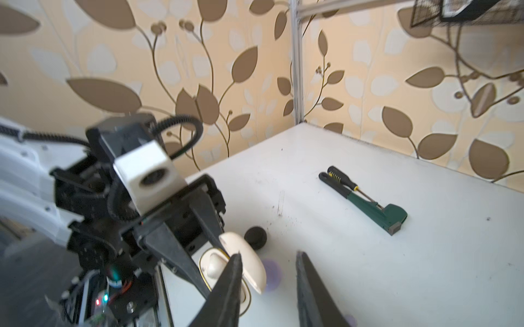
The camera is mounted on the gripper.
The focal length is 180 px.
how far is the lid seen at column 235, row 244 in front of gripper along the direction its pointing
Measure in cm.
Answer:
~5 cm
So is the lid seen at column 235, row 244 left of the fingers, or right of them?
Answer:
left
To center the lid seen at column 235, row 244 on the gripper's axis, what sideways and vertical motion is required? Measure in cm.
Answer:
left 3 cm / down 5 cm
